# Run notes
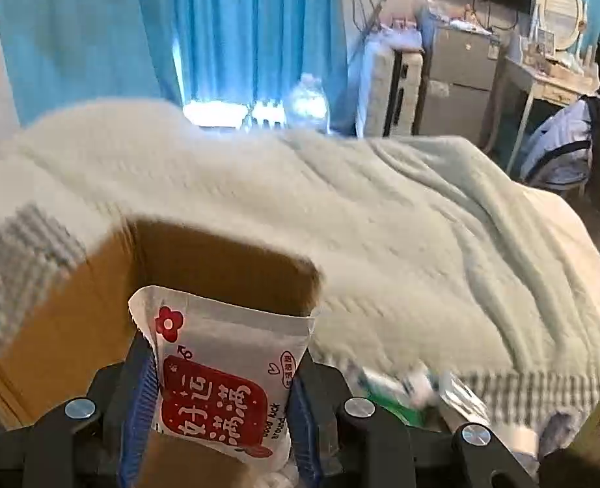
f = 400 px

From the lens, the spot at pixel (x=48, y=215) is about 465 mm away.
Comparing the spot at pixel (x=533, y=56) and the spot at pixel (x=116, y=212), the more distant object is the spot at pixel (x=533, y=56).
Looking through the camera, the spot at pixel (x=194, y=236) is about 411 mm away.
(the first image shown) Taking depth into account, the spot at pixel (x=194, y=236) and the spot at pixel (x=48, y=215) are 237 mm apart.
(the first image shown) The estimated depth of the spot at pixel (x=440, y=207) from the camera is 704 mm.
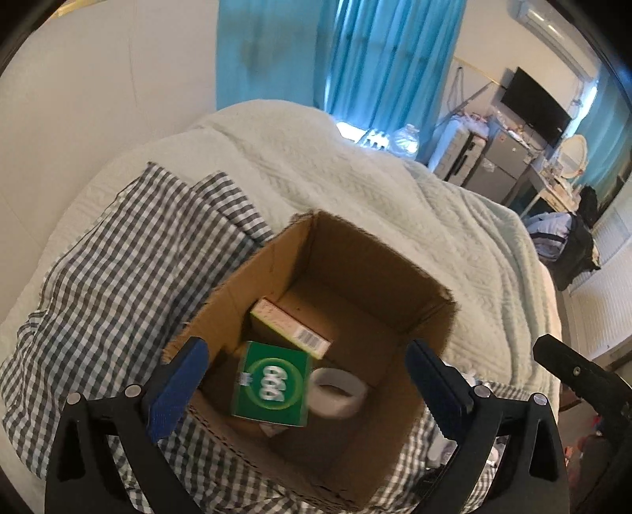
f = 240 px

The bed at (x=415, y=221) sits 515 mm from the camera.
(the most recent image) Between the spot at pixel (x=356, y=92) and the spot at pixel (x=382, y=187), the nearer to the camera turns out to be the spot at pixel (x=382, y=187).
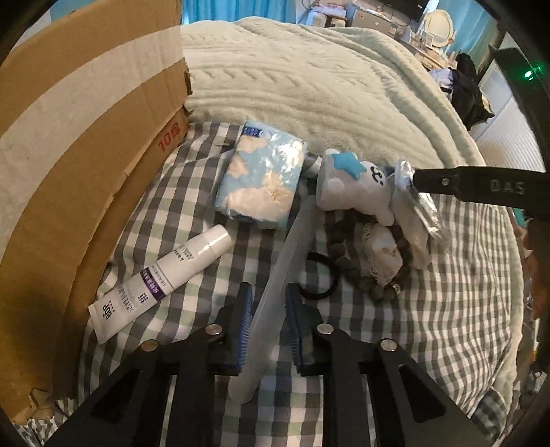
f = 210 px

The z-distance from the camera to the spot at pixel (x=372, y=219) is 159 mm.
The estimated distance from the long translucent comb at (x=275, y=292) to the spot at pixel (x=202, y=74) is 228 mm.
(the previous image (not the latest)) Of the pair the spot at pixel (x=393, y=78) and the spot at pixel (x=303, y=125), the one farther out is the spot at pixel (x=393, y=78).
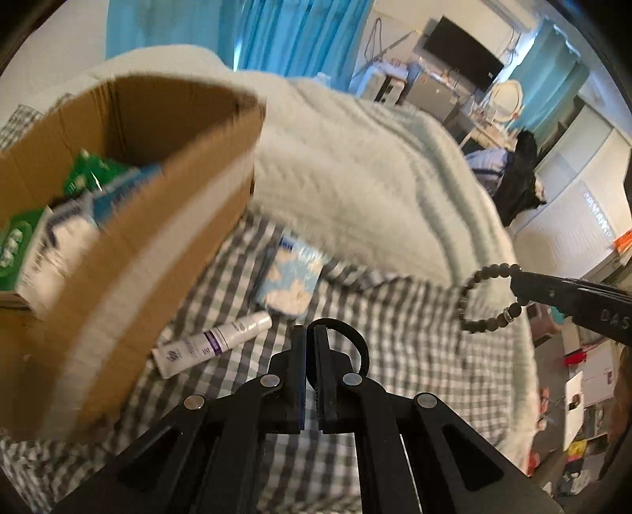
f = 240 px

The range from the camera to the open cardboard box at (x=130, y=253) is 88 mm.
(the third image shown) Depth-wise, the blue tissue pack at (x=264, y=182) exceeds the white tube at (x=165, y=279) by 26 mm.
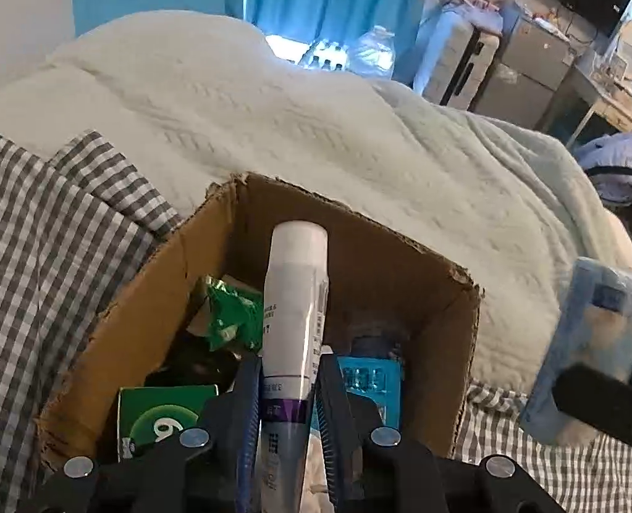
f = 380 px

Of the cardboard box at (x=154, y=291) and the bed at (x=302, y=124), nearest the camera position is the cardboard box.
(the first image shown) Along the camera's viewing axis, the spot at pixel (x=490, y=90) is 1803 mm out.
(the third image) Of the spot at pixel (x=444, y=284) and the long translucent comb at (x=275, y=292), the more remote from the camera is the spot at pixel (x=444, y=284).
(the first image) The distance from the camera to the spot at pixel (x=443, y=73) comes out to 1758 mm.
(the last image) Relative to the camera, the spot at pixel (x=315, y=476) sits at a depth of 221 mm.
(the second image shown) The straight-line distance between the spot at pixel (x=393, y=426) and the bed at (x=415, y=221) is 444 mm.
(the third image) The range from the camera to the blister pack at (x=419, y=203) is 135 mm.
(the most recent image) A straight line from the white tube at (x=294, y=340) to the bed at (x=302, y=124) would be 474 mm long.
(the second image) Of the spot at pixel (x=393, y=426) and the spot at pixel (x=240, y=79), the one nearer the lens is the spot at pixel (x=393, y=426).
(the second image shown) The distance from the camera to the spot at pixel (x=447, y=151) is 1412 mm.
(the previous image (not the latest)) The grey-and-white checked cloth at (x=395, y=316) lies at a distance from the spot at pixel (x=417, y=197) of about 231 mm.
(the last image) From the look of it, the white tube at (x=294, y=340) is 117 mm from the camera.
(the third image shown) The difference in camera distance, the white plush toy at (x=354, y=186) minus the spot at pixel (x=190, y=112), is -30 mm.
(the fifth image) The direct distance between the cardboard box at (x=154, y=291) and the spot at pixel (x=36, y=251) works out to 160 mm.
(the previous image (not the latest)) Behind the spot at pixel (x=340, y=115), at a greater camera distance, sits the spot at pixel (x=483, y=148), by 942 mm.
